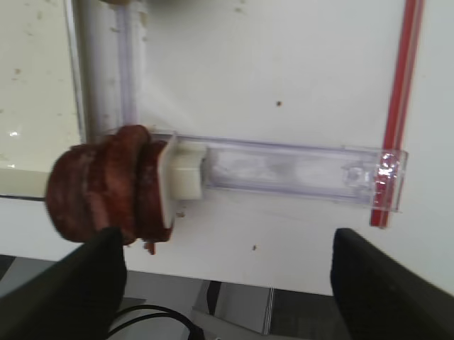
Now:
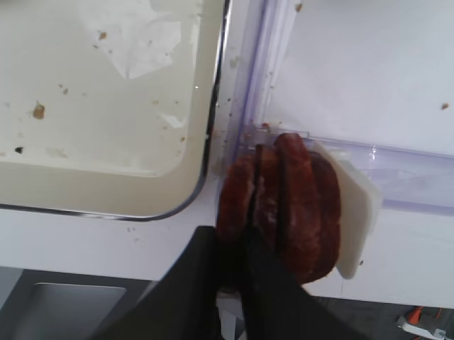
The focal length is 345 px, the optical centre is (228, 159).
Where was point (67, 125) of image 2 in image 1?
[5, 136]
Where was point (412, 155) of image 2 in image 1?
[264, 146]
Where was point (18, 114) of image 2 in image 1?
out of view
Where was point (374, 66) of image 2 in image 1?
[212, 76]
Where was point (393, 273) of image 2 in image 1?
[282, 257]
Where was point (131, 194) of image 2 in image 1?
[45, 183]
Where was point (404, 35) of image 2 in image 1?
[228, 51]
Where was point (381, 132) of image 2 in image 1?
[233, 127]
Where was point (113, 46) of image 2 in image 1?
[27, 78]
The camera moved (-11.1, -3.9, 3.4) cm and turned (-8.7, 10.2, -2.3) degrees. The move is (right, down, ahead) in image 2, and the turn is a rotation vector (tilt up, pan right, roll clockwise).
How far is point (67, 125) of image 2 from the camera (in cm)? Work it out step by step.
In image 1: (5, 136)
Lens distortion: small
With the camera's turn undone = (5, 136) rotated by (8.7, -10.2, 2.3) degrees = (-100, 63)
Shift in x = -100 − 67 = -167 px
Pixels from centre = -100 − 228 = -328 px
Depth = (focal length × move right − pixels from centre × move ahead) / shift = (345 × (-11.1) − (-328) × 3.4) / (-167) = (-3829.5 − (-1115.2)) / (-167) = -2714.3 / (-167) = 16.3 cm
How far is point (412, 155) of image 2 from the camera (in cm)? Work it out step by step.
In image 1: (264, 146)
Lens distortion: small
With the camera's turn undone = (264, 146) rotated by (8.7, -10.2, 2.3) degrees = (204, 93)
Shift in x = 204 − 412 = -208 px
Pixels from centre = 204 − 228 = -24 px
Depth = (focal length × move right − pixels from centre × move ahead) / shift = (345 × (-11.1) − (-24) × 3.4) / (-208) = (-3829.5 − (-81.6)) / (-208) = -3747.9 / (-208) = 18.0 cm
